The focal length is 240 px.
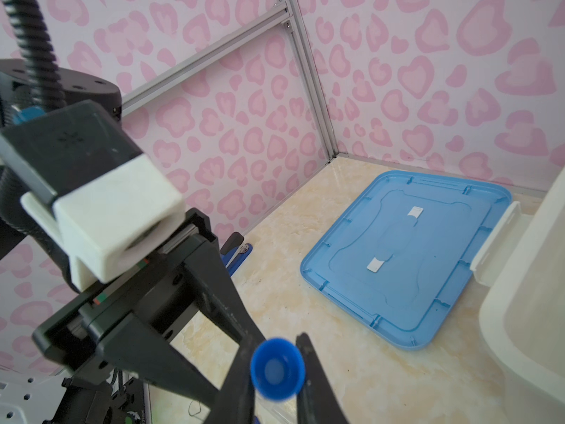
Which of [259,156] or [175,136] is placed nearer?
[175,136]

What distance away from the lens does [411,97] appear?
1.704 feet

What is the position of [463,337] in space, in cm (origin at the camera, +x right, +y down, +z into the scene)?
(23.3, 15.1, 31.4)

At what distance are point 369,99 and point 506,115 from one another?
0.893 ft

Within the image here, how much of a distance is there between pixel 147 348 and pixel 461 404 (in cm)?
34.1

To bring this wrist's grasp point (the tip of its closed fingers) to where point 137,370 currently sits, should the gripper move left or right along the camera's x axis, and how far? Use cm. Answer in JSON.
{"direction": "left", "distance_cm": 6.1}

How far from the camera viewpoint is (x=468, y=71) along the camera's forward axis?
1.364 ft

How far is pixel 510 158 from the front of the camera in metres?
0.442

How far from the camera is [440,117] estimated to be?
1.627 ft

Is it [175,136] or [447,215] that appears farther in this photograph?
[175,136]

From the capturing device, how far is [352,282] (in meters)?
0.425

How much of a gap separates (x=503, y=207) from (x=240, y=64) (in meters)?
0.619

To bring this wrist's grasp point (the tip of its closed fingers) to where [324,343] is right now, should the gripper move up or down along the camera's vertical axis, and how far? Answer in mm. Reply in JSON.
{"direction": "down", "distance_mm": 143}

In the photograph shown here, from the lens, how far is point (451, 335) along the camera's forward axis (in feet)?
1.048

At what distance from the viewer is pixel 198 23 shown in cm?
53.0

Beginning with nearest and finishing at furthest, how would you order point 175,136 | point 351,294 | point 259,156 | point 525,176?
point 351,294 < point 525,176 < point 175,136 < point 259,156

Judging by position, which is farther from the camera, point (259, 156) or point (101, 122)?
point (259, 156)

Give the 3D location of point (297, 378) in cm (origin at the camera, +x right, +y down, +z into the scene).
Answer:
(0.4, 4.5, 6.8)

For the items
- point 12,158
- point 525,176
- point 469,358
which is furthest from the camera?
point 525,176

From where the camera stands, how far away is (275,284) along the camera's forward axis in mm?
498

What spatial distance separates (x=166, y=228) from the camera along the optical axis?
89 millimetres

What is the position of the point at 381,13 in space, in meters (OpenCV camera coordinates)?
(0.192, -0.360, 0.469)

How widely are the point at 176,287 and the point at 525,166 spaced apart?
58.1 cm

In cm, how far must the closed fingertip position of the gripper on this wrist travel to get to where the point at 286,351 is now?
2.6

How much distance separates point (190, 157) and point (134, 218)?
1.935 ft

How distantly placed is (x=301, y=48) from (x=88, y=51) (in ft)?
1.598

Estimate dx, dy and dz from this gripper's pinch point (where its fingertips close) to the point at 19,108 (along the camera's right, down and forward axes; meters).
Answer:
(-0.129, -0.100, 0.021)
